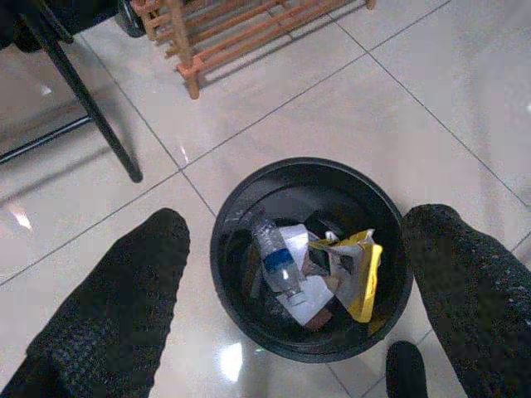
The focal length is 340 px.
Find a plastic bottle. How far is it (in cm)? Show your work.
Position in the image: (279, 264)
Endpoints: (255, 216), (298, 304)
Apparent size = sqrt((298 - 255)^2 + (304 - 216)^2) = 98 px
Actual size ≈ 16.0 cm
Depth = focal length * actual size / apparent size = 340 * 16.0 / 98 = 55.5 cm
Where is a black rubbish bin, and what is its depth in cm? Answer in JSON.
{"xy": [297, 190], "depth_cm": 53.8}
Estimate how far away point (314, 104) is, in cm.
77.1
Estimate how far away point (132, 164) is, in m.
0.653
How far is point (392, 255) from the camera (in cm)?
45.2
